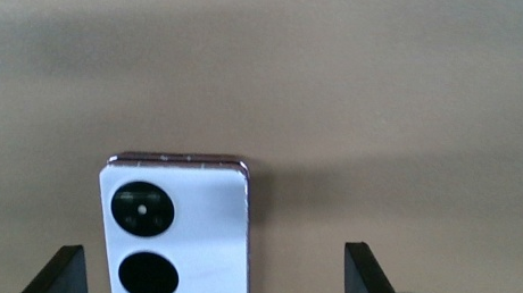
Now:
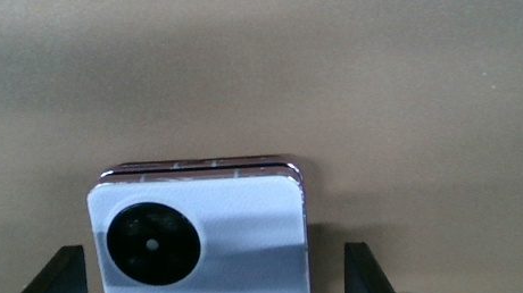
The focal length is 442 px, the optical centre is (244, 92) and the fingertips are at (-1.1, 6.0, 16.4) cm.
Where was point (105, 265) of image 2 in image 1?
[107, 221]
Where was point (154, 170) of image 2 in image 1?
[147, 159]
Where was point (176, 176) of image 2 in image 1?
[162, 164]
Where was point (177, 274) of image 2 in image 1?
[158, 230]
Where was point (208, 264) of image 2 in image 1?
[178, 228]
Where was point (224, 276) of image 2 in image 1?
[189, 238]
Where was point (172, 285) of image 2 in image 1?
[153, 238]
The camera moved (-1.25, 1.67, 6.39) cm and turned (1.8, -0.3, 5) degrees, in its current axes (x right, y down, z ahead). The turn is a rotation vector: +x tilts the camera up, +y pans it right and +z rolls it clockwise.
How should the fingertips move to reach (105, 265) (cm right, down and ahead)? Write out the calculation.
Same point in image 1: (107, 221)
Lens distortion: small
With the camera's turn undone = (107, 221) rotated by (-1.8, 0.3, -5) degrees = (121, 247)
Shift in y = 247 − 265 = -18 px
Pixels from centre = 247 − 92 = 155 px
Depth = (focal length × move down − pixels from centre × move ahead) / shift = (442 × 1.67 − 155 × 6.39) / (-18) = (738.14 − 990.45) / (-18) = -252.31 / (-18) = 14.0 cm
Right of the camera = (x − centre x) × depth / focal length = (105 − 244) × 14.0 / 442 = -4.4 cm
Down from the camera = (y − centre y) × depth / focal length = (265 − 92) × 14.0 / 442 = 5.5 cm
Offset = (right, down, depth) − fingertips = (-4.4, 5.5, 14.0) − (-1.1, 6.0, 16.4) = (-3.3, -0.5, -2.4) cm
Would the fingertips close on that exact spot? maybe
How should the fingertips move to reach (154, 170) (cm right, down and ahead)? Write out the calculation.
Same point in image 1: (147, 159)
Lens distortion: small
With the camera's turn undone = (147, 159) rotated by (-1.8, 0.3, -5) degrees = (156, 181)
Shift in y = 181 − 170 = 11 px
Pixels from centre = 181 − 92 = 89 px
Depth = (focal length × move down − pixels from centre × move ahead) / shift = (442 × 1.67 − 89 × 6.39) / 11 = (738.14 − 568.71) / 11 = 169.43 / 11 = 15.4 cm
Right of the camera = (x − centre x) × depth / focal length = (154 − 244) × 15.4 / 442 = -3.1 cm
Down from the camera = (y − centre y) × depth / focal length = (170 − 92) × 15.4 / 442 = 2.7 cm
Offset = (right, down, depth) − fingertips = (-3.1, 2.7, 15.4) − (-1.1, 6.0, 16.4) = (-2.0, -3.3, -1.0) cm
Would the fingertips close on that exact spot? no
